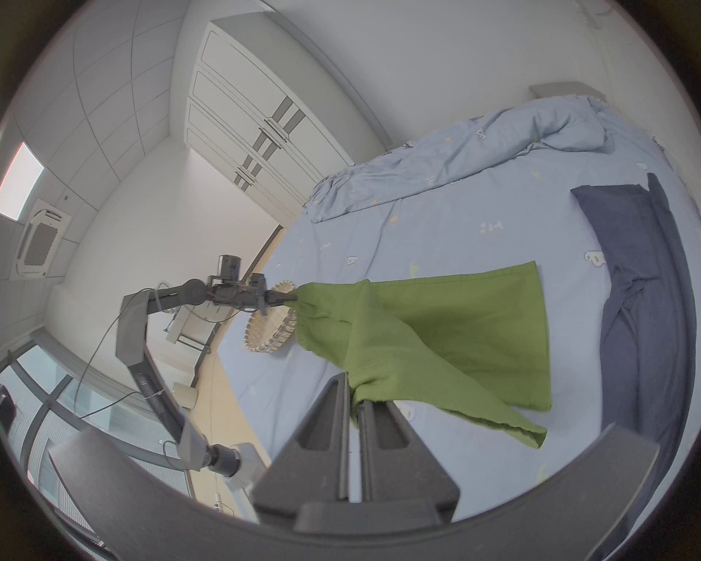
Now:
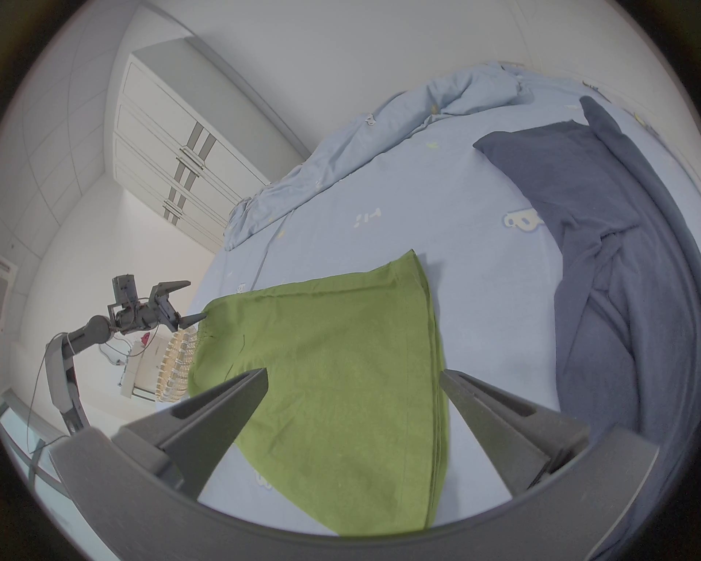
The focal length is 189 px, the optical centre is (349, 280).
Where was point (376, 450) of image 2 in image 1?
[512, 375]
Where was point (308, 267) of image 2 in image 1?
[439, 255]
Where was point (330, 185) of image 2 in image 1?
[442, 185]
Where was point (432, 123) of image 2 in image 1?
[534, 151]
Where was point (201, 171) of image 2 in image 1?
[283, 143]
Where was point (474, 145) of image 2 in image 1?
[572, 190]
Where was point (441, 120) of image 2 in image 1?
[541, 149]
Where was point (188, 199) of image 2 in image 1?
[264, 168]
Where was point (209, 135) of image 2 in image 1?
[298, 110]
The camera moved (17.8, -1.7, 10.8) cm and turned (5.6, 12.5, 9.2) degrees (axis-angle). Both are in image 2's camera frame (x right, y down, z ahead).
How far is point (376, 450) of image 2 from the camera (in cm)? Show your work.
Same point in image 1: (512, 375)
Lens distortion: too large to triangulate
Estimated depth ~ 11.7 cm
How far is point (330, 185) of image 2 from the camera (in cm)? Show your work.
Same point in image 1: (442, 185)
Lens distortion: too large to triangulate
Estimated depth ~ 49.5 cm
